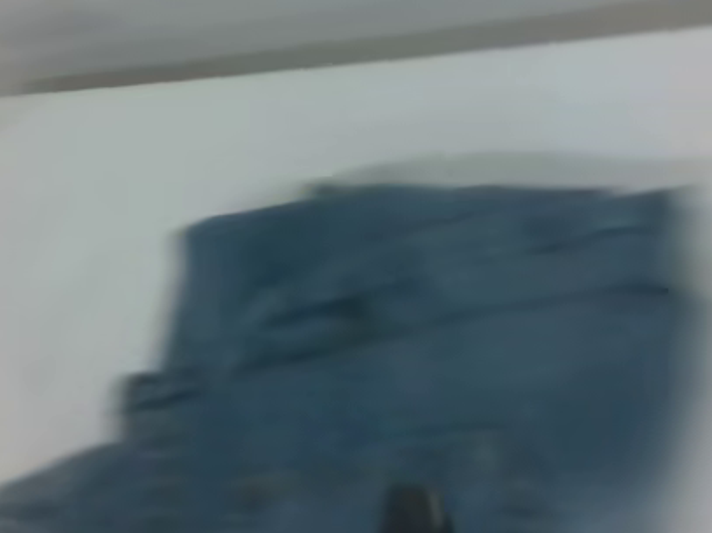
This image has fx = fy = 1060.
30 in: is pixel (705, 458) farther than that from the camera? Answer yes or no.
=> No
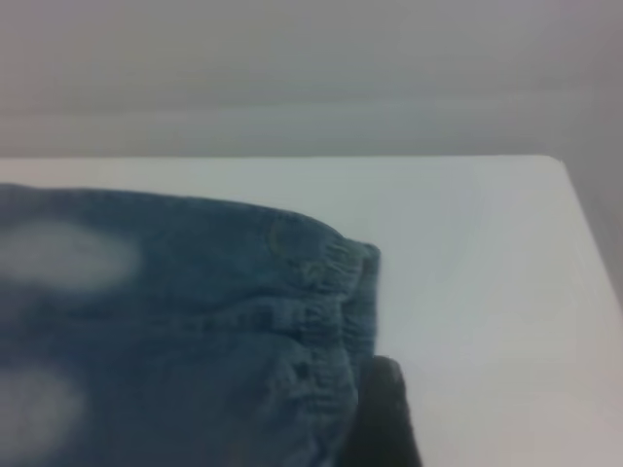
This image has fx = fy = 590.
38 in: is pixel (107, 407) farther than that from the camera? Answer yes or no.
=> No
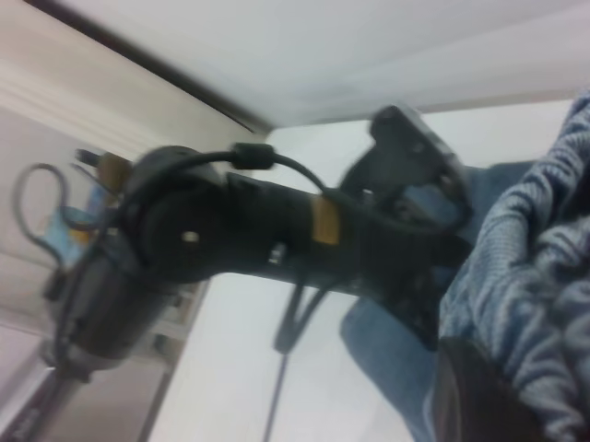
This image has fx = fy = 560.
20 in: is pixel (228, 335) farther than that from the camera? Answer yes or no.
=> Yes
